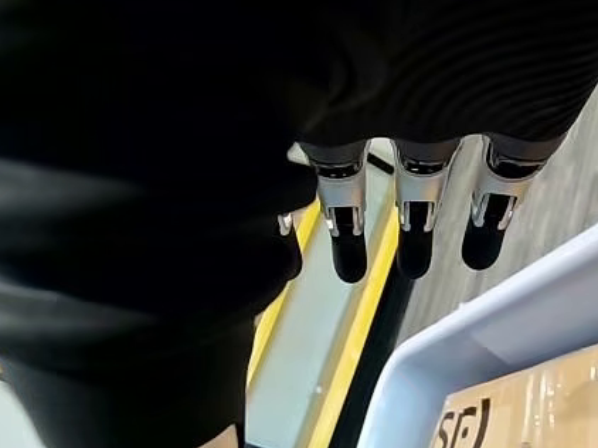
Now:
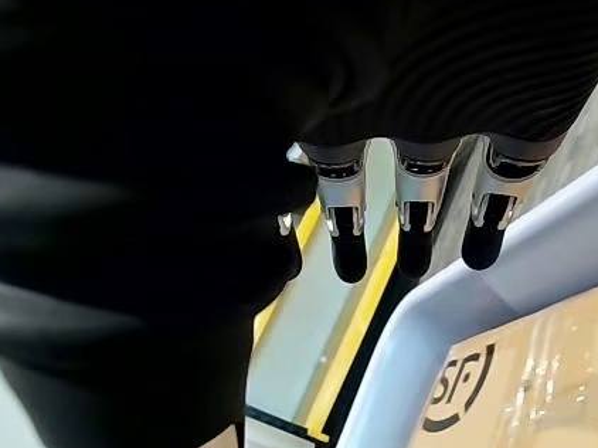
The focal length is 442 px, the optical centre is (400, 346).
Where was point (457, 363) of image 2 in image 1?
[454, 416]
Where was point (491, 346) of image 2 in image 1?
[486, 401]
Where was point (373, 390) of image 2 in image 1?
[372, 446]
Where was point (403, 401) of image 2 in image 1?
out of view
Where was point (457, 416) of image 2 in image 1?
out of view
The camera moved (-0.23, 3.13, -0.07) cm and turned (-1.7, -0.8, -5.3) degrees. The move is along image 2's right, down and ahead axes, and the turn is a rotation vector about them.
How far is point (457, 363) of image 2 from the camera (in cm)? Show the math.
In image 1: (454, 416)
Lens distortion: small
Corrected for the turn = (454, 416) rotated by (1.7, 0.8, 5.3) degrees = (454, 408)
Disparity in y = 408 − 363 = 45 px
Pixels from centre = 408 − 346 = 62 px
Depth = (focal length × move down − pixels from centre × move ahead) / disparity = (442 × 3.13 − 62 × (-0.07)) / 45 = (1383.46 − (-4.34)) / 45 = 1387.8 / 45 = 30.8 cm
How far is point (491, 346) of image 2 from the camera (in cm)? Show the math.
In image 1: (486, 401)
Lens distortion: small
Corrected for the turn = (486, 401) rotated by (1.7, 0.8, 5.3) degrees = (487, 396)
Disparity in y = 396 − 346 = 50 px
Pixels from centre = 396 − 346 = 50 px
Depth = (focal length × move down − pixels from centre × move ahead) / disparity = (442 × 3.13 − 50 × (-0.07)) / 50 = (1383.46 − (-3.5)) / 50 = 1386.96 / 50 = 27.7 cm
